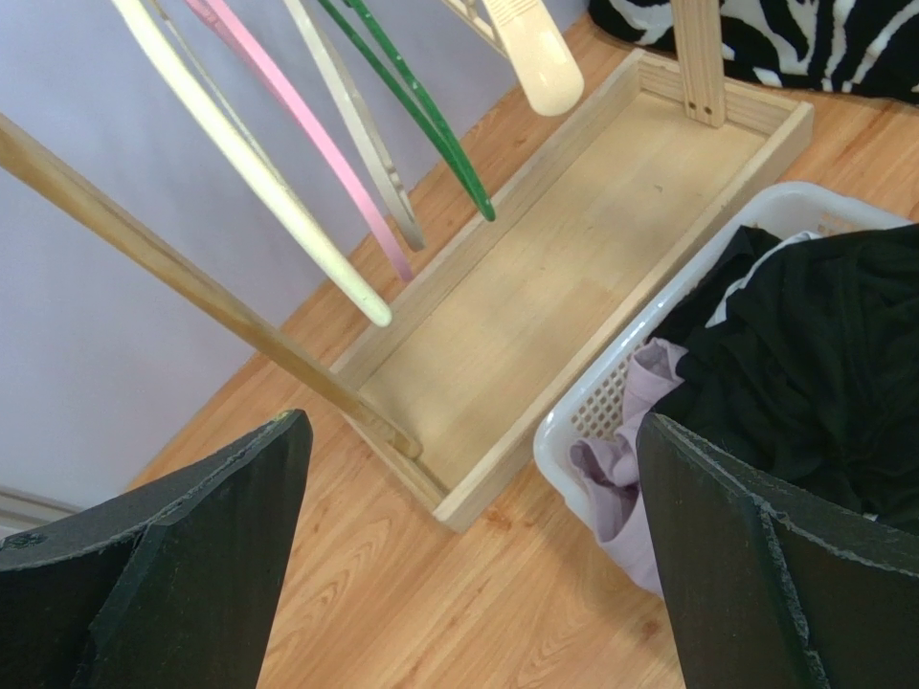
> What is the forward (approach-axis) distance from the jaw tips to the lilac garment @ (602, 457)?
Looks like 18.1cm.
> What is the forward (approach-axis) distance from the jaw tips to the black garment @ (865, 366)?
Looks like 17.2cm.
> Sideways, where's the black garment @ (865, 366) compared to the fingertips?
Maybe 25.4cm to the right.
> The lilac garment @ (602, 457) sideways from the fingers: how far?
I'd say 10.3cm to the right.
